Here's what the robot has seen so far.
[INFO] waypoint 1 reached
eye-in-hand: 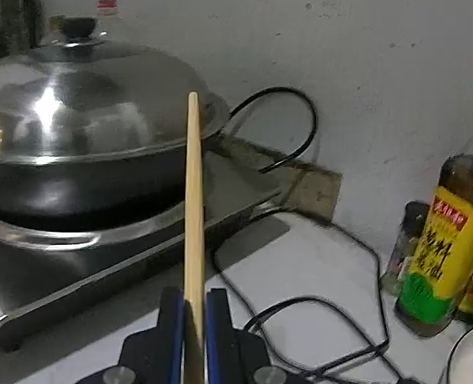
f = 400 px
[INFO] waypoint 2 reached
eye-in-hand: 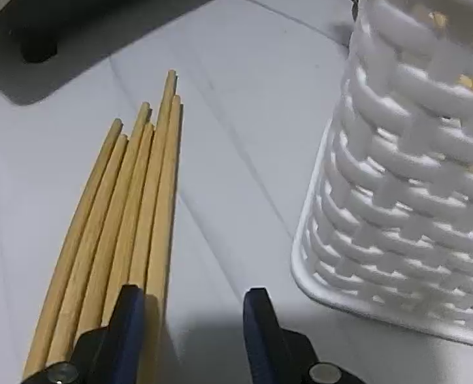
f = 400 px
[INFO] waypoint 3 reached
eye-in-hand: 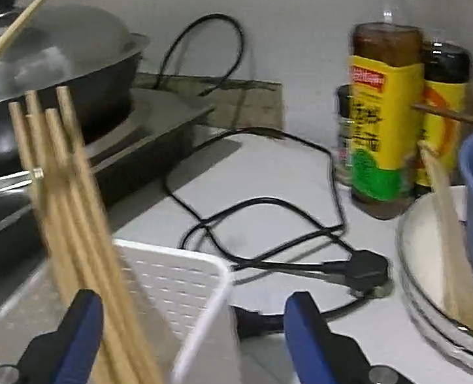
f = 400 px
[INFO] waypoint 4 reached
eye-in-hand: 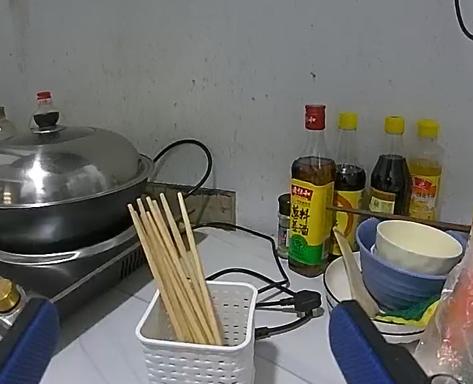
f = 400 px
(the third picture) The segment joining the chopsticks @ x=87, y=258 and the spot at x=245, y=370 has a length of 137 mm.
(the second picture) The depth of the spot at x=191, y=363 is 124 mm.
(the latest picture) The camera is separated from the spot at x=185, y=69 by 740 mm.
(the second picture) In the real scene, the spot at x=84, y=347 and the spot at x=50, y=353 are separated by 42 mm, point to point.
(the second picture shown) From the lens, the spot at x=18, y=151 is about 178 mm away.
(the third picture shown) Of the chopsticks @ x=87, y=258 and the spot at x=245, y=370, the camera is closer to the chopsticks @ x=87, y=258.
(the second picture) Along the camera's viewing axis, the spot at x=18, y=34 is 193 mm out.
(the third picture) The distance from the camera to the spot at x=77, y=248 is 193 mm.
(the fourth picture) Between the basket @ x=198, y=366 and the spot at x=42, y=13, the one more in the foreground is the basket @ x=198, y=366.
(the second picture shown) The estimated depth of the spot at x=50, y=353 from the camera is 117 mm.
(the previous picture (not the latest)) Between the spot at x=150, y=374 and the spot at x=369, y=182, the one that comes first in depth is the spot at x=150, y=374.
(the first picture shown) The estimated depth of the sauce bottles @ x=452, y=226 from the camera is 318 mm.
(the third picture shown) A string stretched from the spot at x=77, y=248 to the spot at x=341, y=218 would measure 270 mm.
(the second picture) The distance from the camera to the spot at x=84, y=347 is 87 mm.
